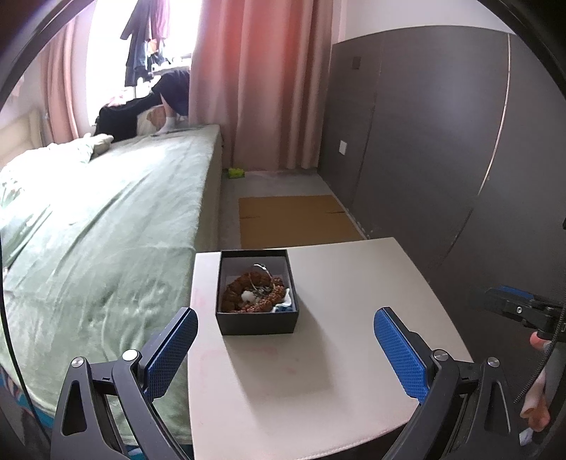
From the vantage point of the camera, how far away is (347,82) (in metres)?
1.077

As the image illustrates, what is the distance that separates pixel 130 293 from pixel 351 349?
36.7 centimetres

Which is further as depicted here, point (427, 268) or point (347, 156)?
point (347, 156)

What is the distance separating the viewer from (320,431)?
18.5 centimetres

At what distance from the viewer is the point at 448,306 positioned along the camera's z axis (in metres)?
0.616

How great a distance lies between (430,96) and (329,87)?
1.026 meters

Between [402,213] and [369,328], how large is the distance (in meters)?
0.744

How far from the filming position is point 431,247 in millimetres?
710

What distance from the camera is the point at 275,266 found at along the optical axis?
1.165 feet

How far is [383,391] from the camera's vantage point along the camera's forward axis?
0.729 feet

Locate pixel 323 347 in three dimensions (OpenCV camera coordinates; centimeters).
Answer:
(5.4, 14.0, 27.7)

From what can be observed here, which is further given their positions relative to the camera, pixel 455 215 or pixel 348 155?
pixel 348 155

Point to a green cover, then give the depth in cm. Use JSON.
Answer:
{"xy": [99, 226], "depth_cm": 43.0}

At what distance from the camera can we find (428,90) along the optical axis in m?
0.544

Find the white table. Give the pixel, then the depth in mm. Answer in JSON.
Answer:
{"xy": [354, 290], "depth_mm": 357}

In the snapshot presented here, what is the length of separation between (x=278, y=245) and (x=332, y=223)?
1.244ft

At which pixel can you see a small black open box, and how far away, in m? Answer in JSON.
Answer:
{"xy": [257, 320], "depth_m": 0.257}

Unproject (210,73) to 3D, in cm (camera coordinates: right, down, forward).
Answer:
(-51.1, -119.8, 109.5)

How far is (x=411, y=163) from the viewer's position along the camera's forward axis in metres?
0.759

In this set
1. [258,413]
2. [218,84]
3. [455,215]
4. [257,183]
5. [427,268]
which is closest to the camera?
[258,413]
